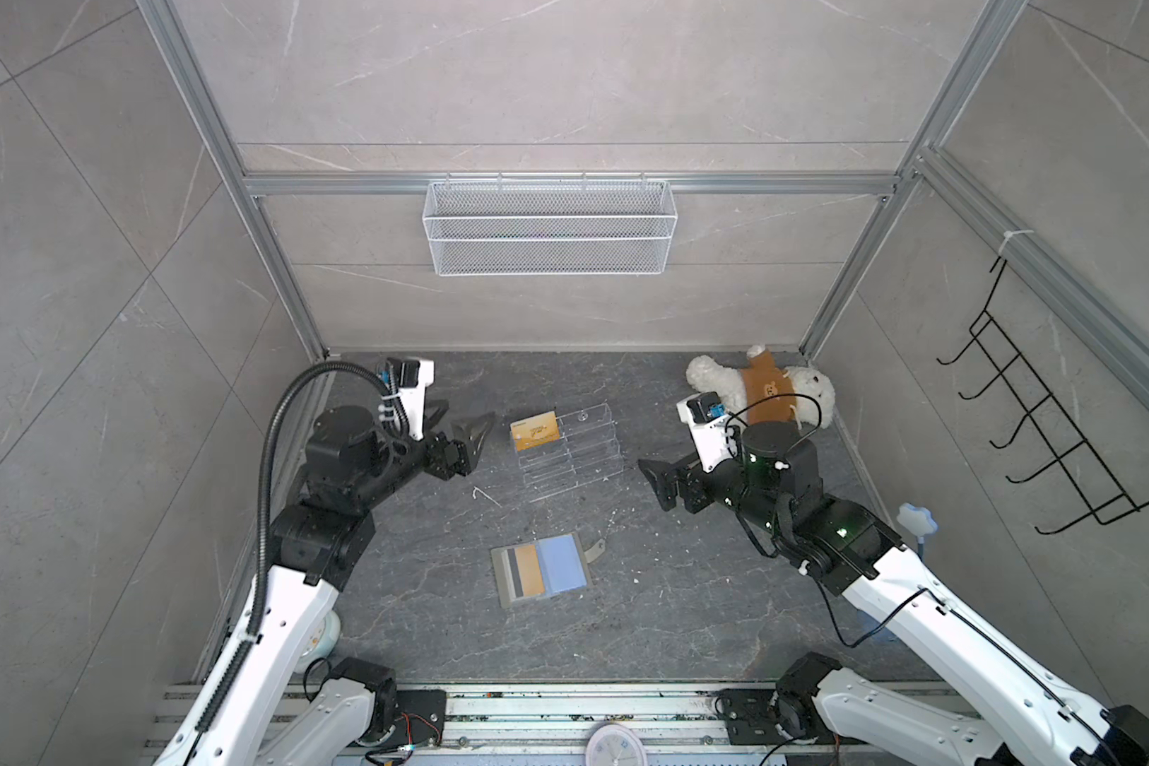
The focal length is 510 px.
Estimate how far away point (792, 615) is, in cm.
84.7
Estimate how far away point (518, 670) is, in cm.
79.6
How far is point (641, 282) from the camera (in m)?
1.133
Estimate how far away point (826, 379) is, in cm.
108.1
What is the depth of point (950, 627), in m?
0.441
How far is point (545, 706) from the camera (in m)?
0.767
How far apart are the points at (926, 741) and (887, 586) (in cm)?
19.0
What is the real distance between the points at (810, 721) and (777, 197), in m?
0.869
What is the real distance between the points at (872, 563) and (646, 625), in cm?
44.1
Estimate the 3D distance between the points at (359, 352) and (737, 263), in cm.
89.3
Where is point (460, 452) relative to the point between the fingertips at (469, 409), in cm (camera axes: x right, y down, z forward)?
0.1, 4.7, -8.7
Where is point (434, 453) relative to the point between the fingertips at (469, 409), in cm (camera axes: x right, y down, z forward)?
-2.8, 4.8, -9.1
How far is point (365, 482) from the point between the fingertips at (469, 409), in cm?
18.3
